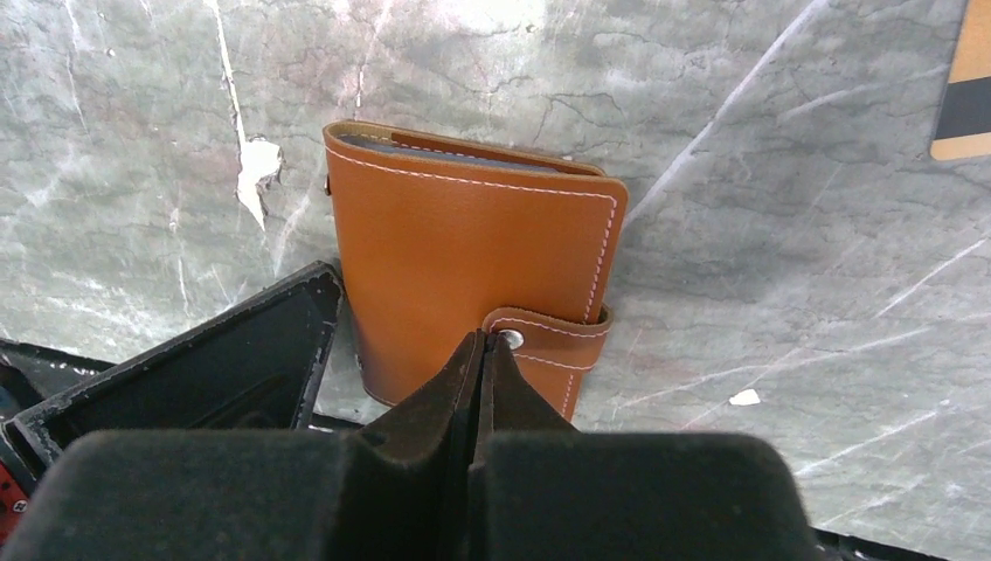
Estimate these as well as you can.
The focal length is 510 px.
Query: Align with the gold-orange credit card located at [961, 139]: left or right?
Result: right
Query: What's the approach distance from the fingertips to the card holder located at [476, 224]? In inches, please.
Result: 0.5
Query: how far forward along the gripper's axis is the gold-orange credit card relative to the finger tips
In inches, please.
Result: 0.6
